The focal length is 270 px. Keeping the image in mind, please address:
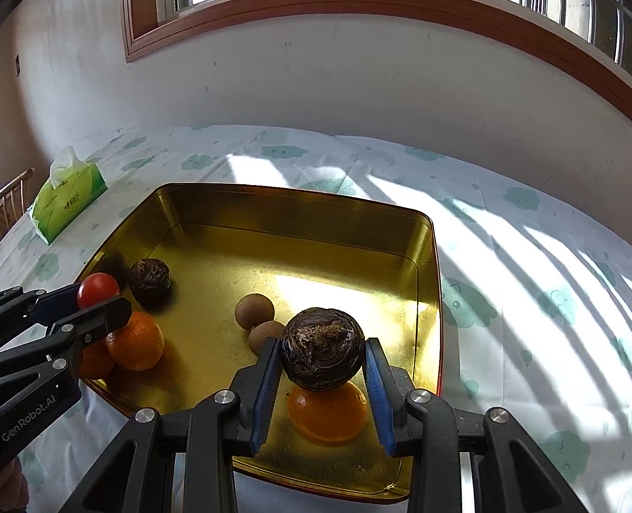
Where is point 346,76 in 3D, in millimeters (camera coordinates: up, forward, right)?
(345, 435, 56)

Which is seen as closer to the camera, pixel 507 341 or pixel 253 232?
pixel 507 341

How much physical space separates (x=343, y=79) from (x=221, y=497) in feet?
1.86

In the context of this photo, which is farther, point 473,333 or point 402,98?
point 402,98

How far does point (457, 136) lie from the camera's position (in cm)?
42.6

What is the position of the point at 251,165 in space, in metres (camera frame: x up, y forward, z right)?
(0.121, 0.337, -0.084)

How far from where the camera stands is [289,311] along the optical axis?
0.18 metres

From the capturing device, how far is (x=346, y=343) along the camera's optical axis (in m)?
0.11

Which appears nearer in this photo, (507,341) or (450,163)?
(507,341)

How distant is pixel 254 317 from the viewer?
0.522ft

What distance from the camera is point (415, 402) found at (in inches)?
2.72

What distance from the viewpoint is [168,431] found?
0.06m

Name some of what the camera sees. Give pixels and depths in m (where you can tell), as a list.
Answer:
- red tomato (98,289): 0.120 m
- gold tin tray (278,206): 0.213 m
- wooden chair (0,206)
- small orange (327,412): 0.110 m
- dark brown wrinkled fruit (321,349): 0.103 m
- green tissue pack (67,201)

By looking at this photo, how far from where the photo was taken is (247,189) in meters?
0.21

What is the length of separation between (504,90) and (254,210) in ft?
1.55

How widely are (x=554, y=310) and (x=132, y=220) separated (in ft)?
1.25

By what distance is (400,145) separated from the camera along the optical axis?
36.5 centimetres

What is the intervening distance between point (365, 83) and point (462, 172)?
0.848ft
